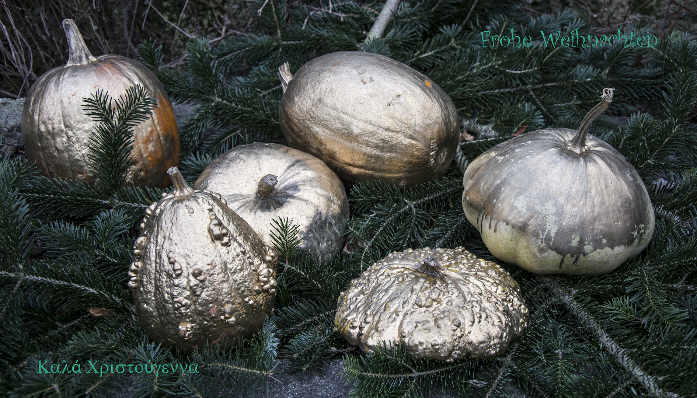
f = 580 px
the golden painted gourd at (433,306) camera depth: 0.518 m.
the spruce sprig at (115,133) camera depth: 0.589 m.
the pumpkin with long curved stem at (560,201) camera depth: 0.562 m.
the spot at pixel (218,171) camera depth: 0.639 m.
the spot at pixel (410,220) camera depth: 0.675 m.
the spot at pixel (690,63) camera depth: 0.717 m.
